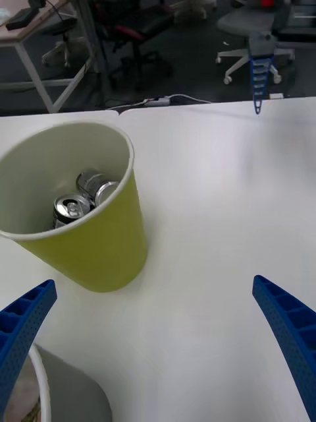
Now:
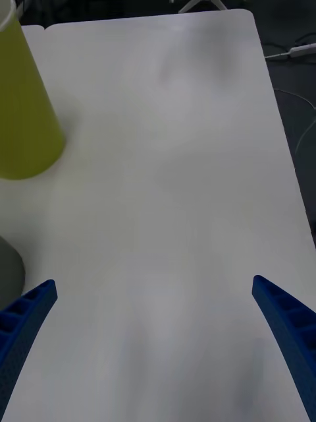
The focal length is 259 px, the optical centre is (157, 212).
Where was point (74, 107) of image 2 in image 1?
[154, 205]
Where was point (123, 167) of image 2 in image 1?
[215, 288]
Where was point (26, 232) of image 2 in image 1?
[112, 364]
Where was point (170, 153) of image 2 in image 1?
[268, 274]
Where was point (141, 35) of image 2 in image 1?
[217, 123]
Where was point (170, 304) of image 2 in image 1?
out of view
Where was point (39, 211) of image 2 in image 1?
[125, 336]
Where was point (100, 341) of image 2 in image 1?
out of view
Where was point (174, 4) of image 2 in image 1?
[221, 63]
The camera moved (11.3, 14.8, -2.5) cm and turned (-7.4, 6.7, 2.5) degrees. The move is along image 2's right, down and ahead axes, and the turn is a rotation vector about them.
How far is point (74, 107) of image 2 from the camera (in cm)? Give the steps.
Match in image 1: (154, 205)
Lens distortion: small
Corrected for the turn = (154, 205) rotated by (7.4, -6.7, -2.5) degrees = (122, 172)
Parallax in y = 172 - 107 = 65 px
Pixels from centre = 172 - 212 = -40 px
Depth = (focal length * move down - pixels from centre * move ahead) / parallax = (259 * 14.8 - (-40) * (-2.5)) / 65 = (3833.2 - 100) / 65 = 3733.2 / 65 = 57.4 cm
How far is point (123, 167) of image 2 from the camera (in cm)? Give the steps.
Match in image 1: (215, 288)
Lens distortion: small
Corrected for the turn = (215, 288) rotated by (7.4, -6.7, -2.5) degrees = (185, 250)
Parallax in y = 250 - 167 = 83 px
Pixels from centre = 250 - 212 = 38 px
Depth = (focal length * move down - pixels from centre * move ahead) / parallax = (259 * 14.8 - 38 * (-2.5)) / 83 = (3833.2 - (-95)) / 83 = 3928.2 / 83 = 47.3 cm
